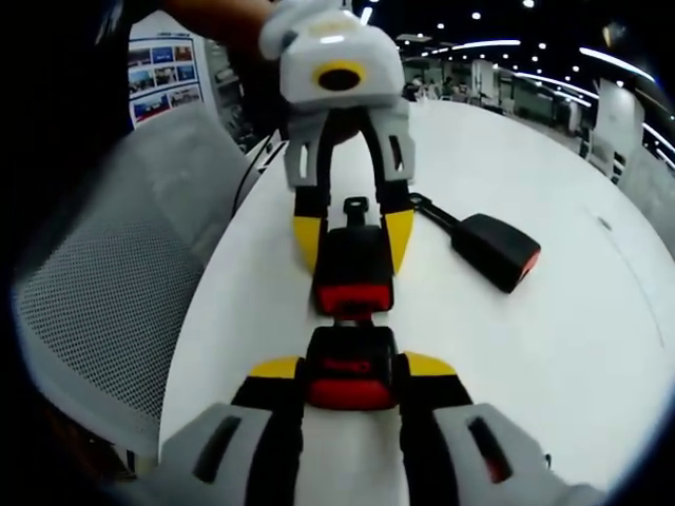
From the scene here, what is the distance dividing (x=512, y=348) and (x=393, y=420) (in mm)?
94

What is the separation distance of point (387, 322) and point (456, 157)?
35.1cm

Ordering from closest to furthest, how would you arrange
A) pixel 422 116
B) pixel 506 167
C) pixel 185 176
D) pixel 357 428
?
pixel 357 428
pixel 185 176
pixel 506 167
pixel 422 116

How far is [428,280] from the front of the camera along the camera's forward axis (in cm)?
16.4

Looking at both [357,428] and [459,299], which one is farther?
[459,299]

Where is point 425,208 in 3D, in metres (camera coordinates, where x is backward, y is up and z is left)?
(-0.221, 0.053, -0.085)

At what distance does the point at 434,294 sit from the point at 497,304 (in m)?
0.05

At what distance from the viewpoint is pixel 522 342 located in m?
0.11

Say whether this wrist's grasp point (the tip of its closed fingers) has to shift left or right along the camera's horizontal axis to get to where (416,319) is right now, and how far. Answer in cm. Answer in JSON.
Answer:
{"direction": "right", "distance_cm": 4.4}

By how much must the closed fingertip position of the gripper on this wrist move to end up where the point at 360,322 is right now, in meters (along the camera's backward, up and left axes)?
(-0.005, 0.023, -0.005)

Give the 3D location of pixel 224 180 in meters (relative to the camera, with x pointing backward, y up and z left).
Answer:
(-0.292, 0.119, 0.186)

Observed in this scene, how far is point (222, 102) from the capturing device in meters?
1.62

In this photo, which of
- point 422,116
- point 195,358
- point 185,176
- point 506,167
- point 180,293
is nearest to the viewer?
point 195,358

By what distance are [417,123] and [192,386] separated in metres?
0.75

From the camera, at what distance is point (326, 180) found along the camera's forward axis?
0.16m

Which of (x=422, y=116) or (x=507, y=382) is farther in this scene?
(x=422, y=116)

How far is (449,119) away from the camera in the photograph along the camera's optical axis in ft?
2.11

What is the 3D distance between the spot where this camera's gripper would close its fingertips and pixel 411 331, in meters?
0.04

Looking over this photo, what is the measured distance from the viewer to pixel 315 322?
15.0cm

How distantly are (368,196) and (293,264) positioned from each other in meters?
0.13

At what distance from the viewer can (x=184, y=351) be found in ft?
0.44

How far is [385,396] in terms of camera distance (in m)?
0.09

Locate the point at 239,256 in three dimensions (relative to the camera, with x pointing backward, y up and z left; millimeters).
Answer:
(-208, 2, 106)

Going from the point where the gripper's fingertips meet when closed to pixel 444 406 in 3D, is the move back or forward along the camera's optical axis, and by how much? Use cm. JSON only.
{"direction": "back", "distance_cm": 6.6}

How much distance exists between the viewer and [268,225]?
240 mm

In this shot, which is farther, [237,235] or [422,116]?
[422,116]

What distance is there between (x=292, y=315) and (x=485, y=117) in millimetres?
1209
